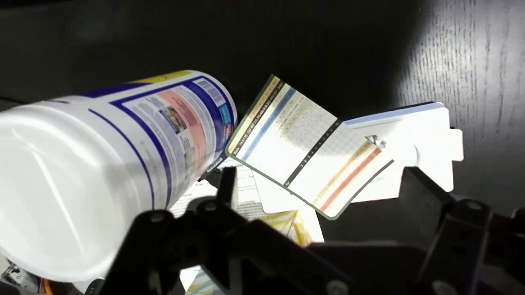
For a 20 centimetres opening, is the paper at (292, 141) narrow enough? Yes
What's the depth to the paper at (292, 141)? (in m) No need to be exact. It's 0.34 metres away.
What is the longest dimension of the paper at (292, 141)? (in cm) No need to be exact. Approximately 15 centimetres.
